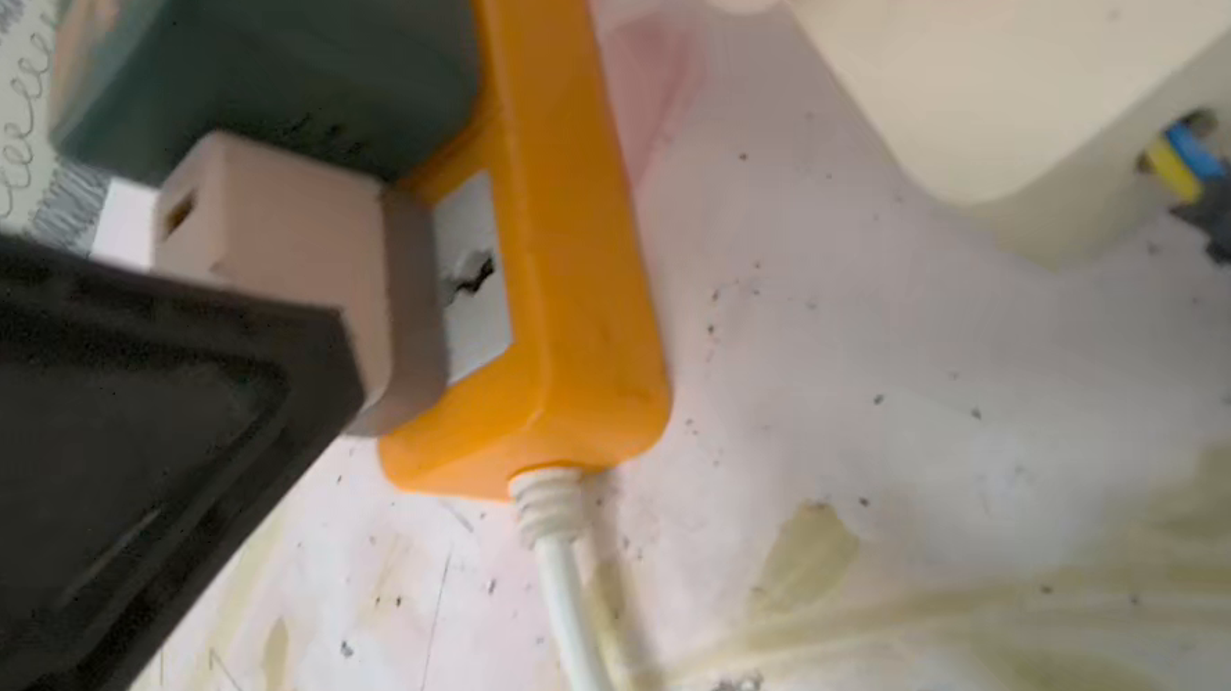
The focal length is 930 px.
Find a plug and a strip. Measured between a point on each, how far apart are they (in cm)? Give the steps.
Plug: pixel (305, 236), depth ≈ 15.6 cm
Strip: pixel (548, 219), depth ≈ 16.1 cm
Offset in the image plane ≈ 4.1 cm
Depth offset = 16.1 − 15.6 = 0.5 cm
Distance = √(offset in the image plane² + depth offset²) = √(4.1² + 0.5²) = 4.1 cm
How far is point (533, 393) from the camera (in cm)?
15.1
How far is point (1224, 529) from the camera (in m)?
0.108
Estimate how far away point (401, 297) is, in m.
0.167
